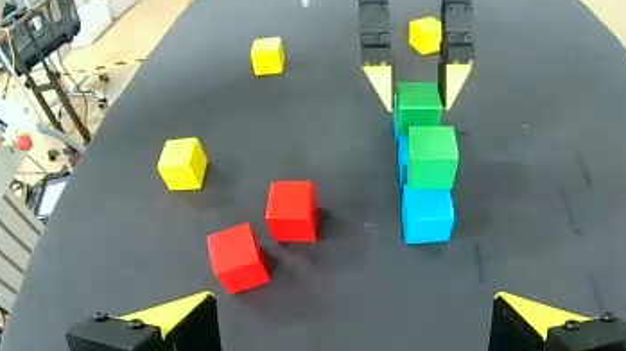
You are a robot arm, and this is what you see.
Would a 20 mm slot accommodate the blue cube at (426, 206) widthwise? -> nope
Can you estimate how wide the red cube at (291, 210) actually is? Use millimetres. Leave out the unit. -> 33
how wide the green cube at (434, 156) is? Use millimetres. Leave out the unit. -> 31
